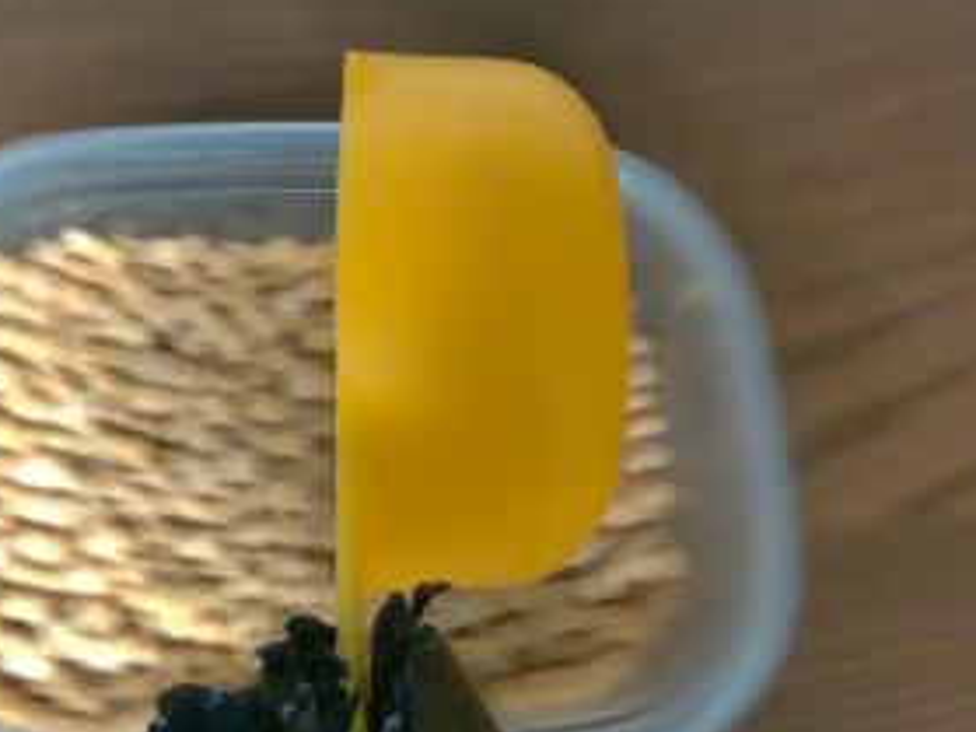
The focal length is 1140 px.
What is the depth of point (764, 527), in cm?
20.0
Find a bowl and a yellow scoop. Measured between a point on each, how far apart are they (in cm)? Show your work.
Bowl: at (236, 180), depth: about 21.1 cm
Yellow scoop: at (484, 225), depth: about 10.7 cm
Gap across the image: about 3.6 cm
Depth gap = 21.1 - 10.7 = 10.4 cm
Total distance = sqrt(gap across the image^2 + depth gap^2) = sqrt(3.6^2 + 10.4^2) = 11.0 cm
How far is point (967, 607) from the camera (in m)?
0.280
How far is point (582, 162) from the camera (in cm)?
11.2
